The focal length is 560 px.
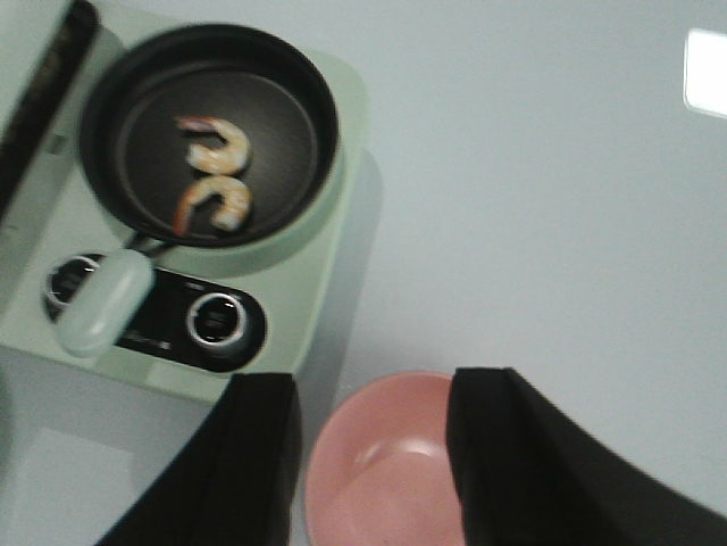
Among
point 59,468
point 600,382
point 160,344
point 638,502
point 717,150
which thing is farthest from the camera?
point 717,150

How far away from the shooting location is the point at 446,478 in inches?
14.08

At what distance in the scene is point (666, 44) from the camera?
0.515m

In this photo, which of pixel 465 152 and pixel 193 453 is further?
pixel 465 152

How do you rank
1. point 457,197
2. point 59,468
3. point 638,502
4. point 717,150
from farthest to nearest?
point 717,150
point 457,197
point 59,468
point 638,502

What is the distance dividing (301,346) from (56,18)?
0.827ft

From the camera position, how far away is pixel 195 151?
37.4 cm

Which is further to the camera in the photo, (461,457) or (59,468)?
(59,468)

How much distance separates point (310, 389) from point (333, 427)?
0.195 ft

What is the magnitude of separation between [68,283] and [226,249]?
0.293 ft

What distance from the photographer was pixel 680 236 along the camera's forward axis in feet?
1.434

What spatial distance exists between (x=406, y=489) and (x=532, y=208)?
230 millimetres

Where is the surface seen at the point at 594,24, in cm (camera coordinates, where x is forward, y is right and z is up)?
(52.1, 21.6, 21.7)

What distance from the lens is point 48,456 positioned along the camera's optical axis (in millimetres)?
358

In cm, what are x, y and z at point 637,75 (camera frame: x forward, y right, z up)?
(50.0, 24.6, 16.3)

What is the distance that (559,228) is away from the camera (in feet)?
1.428

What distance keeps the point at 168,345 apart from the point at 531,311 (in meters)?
0.248

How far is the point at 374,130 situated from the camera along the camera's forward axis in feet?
1.525

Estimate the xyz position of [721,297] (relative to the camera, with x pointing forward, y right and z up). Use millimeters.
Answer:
(417, 267, -28)

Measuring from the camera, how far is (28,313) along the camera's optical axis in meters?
0.334

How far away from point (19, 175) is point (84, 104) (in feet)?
0.208

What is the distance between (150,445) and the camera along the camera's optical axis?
1.192ft
